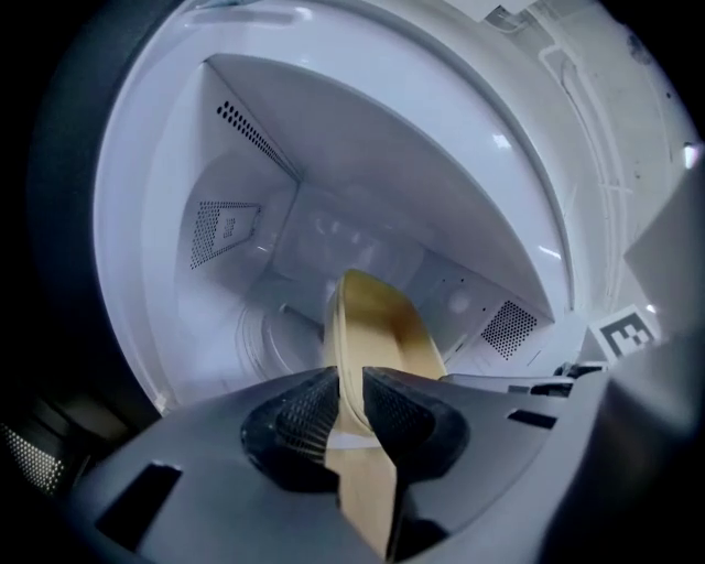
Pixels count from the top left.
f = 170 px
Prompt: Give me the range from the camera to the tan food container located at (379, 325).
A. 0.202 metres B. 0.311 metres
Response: A

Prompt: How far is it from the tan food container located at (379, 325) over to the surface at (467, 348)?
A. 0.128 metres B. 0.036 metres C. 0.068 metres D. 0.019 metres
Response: A

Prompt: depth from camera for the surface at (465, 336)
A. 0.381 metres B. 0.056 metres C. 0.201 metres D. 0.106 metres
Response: C

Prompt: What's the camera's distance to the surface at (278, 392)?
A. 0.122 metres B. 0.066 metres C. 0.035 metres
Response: B

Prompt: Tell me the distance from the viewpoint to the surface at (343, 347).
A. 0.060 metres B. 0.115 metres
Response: B

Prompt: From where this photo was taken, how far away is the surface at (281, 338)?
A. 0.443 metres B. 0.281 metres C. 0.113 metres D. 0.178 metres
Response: D

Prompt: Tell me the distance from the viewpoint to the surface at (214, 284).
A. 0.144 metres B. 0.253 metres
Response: A

